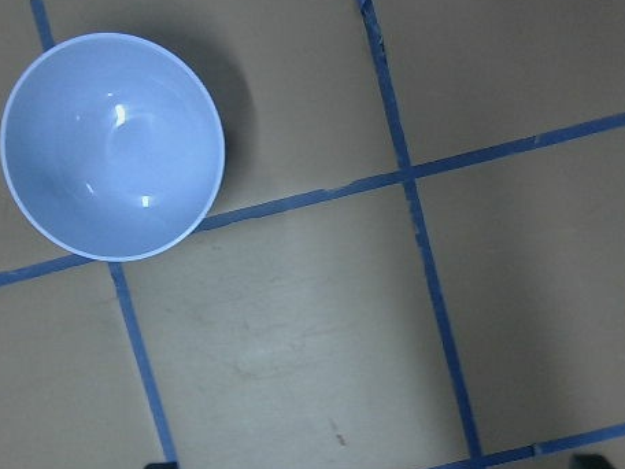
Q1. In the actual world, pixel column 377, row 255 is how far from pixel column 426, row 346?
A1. 8.1 cm

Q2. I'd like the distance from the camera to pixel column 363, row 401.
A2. 50.0 cm

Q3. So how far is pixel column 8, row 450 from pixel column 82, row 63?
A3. 31.8 cm

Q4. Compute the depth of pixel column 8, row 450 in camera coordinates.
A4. 51.8 cm

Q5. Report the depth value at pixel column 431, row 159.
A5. 47.6 cm

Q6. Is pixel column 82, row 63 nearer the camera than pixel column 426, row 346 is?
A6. Yes

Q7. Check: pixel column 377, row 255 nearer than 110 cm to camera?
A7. Yes

